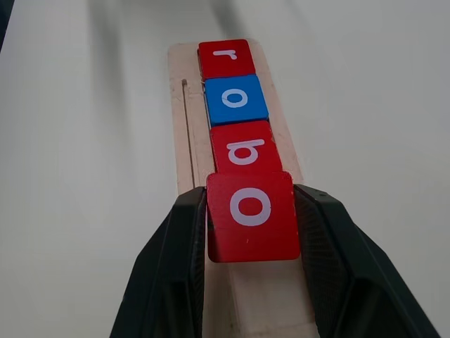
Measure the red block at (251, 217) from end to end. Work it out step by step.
Actual span ≈ 2.8 cm
Edge pixels: (209, 218), (295, 216)
Span in the image = √((295 - 209)² + (218 - 216)²) = 86 px
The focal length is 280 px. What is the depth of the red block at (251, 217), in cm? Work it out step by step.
Distance = focal length · actual span / span in the image = 280 · 2.8 / 86 = 9.1 cm
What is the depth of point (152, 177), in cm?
13.8
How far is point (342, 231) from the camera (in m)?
0.07
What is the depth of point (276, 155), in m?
0.12
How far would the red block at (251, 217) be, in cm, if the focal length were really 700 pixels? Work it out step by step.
Distance = focal length · actual span / span in the image = 700 · 2.8 / 86 = 22.8 cm
